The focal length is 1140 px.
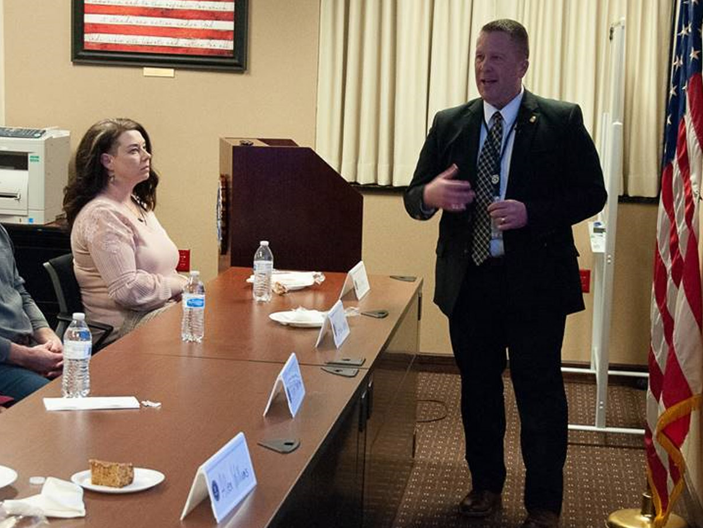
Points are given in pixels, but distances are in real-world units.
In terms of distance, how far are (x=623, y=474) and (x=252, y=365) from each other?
2.10 meters

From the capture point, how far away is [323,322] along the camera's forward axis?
10.7 feet

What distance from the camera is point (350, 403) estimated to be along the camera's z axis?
274 centimetres

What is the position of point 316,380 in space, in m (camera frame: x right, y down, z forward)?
(-0.09, 0.30, 2.89)

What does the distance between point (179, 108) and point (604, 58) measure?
7.38 feet

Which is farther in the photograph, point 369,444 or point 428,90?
point 428,90

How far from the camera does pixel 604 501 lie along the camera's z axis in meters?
4.19

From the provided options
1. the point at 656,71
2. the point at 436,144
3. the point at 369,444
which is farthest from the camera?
the point at 656,71

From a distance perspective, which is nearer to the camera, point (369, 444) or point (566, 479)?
point (369, 444)

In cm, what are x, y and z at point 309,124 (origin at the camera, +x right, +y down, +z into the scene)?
(-22, -74, 605)

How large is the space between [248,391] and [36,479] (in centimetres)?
79

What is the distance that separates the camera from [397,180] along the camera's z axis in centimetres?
595

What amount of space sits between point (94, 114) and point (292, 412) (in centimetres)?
399

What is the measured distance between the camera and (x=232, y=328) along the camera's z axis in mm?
3459

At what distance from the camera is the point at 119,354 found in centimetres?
308

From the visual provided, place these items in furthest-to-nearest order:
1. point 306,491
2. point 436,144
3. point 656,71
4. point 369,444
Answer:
point 656,71
point 436,144
point 369,444
point 306,491

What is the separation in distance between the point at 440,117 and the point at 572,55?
82.5 inches

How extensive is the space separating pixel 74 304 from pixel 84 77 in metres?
2.24

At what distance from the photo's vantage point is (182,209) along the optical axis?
6.23m

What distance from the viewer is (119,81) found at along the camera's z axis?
6.13m

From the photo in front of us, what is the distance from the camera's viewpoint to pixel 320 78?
6.00 metres

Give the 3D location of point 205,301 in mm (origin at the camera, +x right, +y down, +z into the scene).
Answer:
(-494, 128, 3844)
